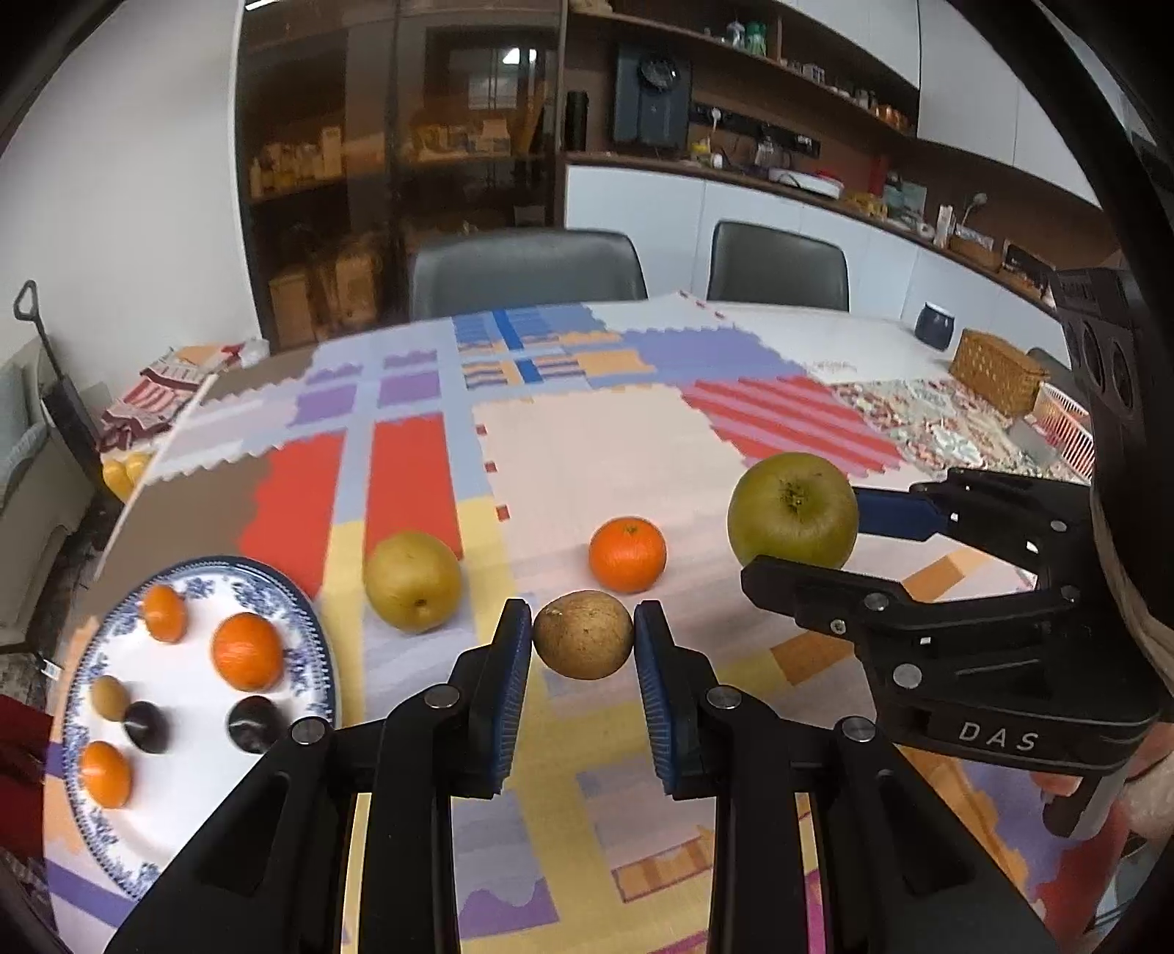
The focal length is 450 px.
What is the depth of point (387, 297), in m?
1.122
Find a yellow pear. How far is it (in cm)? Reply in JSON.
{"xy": [413, 580], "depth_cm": 18.9}
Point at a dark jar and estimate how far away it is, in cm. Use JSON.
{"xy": [935, 324], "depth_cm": 69.3}
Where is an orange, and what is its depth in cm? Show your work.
Pixel: (626, 553)
Endpoints: (587, 555), (667, 555)
Apparent size = 667 − 587 = 80 px
Physical size ≈ 4.1 cm
Depth = focal length × physical size ÷ apparent size = 450 × 4.1 ÷ 80 = 23.1 cm
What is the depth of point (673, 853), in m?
0.137
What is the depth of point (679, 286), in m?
1.176
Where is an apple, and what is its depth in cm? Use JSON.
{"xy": [792, 511], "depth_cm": 13.8}
